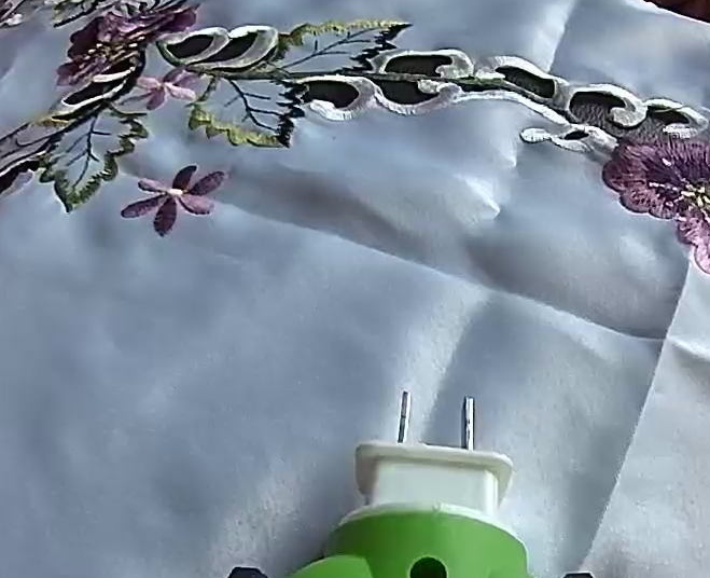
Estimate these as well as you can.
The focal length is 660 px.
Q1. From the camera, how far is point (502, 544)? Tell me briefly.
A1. It's roughly 8.9 centimeters from the lens.

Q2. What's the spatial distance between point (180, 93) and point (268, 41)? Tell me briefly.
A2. Looks like 4.1 centimeters.

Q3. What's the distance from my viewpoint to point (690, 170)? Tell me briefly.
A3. 18.1 centimeters.

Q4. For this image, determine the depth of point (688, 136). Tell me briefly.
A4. Around 19.1 centimeters.

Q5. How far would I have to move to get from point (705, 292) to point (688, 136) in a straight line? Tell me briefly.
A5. Just about 6.8 centimeters.

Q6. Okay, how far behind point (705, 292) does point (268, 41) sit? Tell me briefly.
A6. 8.4 centimeters behind.

